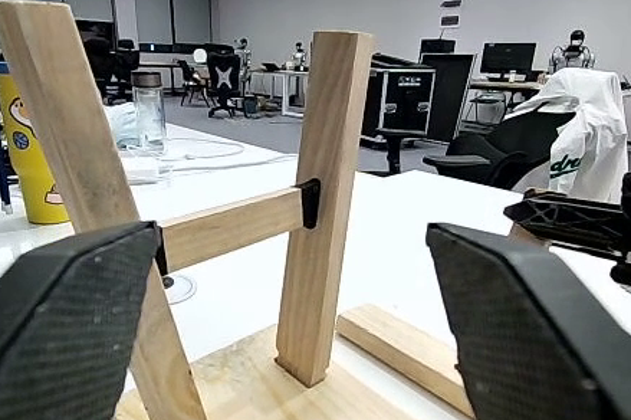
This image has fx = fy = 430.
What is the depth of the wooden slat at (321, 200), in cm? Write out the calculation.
True span ≈ 21.3 cm
Opposite edges: (296, 377), (345, 34)
Apparent span = √((345 - 296)² + (377 - 34)²) = 346 px
Distance = focal length · true span / apparent span = 430 · 21.3 / 346 = 26.5 cm
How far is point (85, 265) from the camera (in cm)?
7.0
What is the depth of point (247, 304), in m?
0.40
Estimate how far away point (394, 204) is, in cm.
67.8
